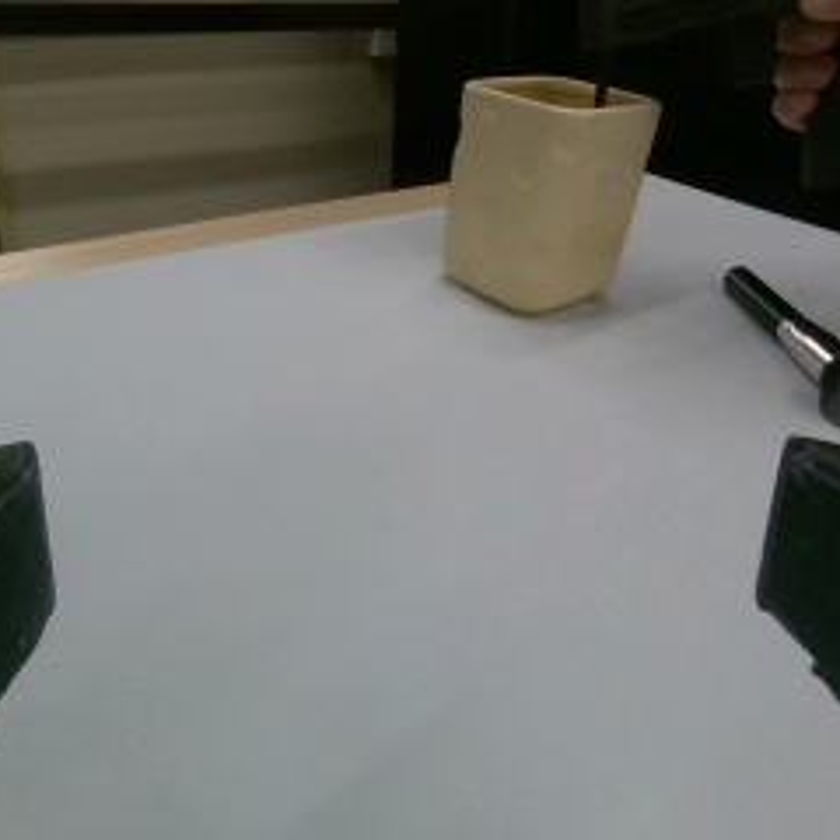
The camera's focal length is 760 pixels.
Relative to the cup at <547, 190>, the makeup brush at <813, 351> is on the right in the image.
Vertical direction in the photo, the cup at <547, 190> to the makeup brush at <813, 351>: down.
